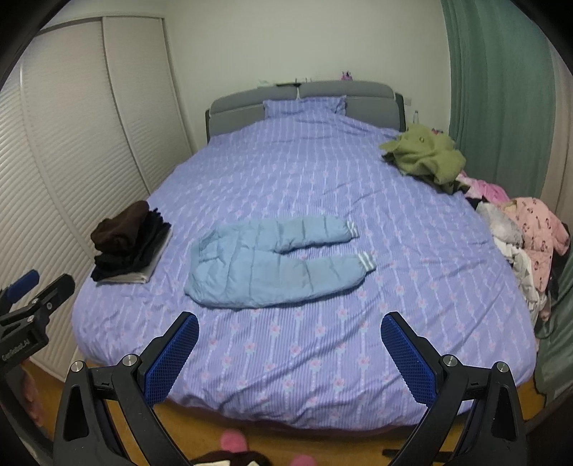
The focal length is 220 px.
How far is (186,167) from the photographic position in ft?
4.592

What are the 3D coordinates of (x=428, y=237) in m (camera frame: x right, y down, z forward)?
(0.453, -0.028, 0.610)

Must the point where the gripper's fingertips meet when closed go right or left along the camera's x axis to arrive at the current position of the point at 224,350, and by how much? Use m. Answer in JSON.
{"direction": "left", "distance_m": 0.153}

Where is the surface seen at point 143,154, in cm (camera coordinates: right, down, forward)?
(-138.3, -87.5, 163.7)

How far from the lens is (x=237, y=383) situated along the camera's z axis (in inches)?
15.95

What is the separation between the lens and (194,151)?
8.067 ft

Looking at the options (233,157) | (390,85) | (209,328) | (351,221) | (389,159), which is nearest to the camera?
(209,328)

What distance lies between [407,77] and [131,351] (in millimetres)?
2762

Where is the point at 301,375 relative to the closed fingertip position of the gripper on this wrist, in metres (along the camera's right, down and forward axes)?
(0.026, 0.232, 0.273)

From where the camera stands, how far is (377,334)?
43.7 cm

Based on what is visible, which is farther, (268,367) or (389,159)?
(389,159)

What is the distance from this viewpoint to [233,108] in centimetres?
181.5

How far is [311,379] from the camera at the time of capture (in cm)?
39.3

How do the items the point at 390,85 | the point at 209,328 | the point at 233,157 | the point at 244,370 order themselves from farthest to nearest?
the point at 390,85
the point at 233,157
the point at 209,328
the point at 244,370

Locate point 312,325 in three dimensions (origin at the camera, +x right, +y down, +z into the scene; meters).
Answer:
(0.056, 0.182, 0.479)

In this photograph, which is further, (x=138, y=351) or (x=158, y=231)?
(x=158, y=231)

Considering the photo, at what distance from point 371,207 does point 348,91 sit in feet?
4.951

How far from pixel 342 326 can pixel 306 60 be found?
2.299m

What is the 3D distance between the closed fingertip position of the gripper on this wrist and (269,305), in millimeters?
395

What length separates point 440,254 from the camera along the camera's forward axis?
55.3 centimetres

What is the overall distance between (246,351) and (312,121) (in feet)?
5.168

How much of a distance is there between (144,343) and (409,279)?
754 mm

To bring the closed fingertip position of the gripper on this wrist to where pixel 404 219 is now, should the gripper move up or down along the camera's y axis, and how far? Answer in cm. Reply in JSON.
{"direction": "up", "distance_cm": 12.9}

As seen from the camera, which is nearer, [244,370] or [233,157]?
[244,370]

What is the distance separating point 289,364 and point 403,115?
2.160 meters

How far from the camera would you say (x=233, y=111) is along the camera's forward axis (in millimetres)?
1805

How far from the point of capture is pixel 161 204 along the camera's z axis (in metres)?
1.007
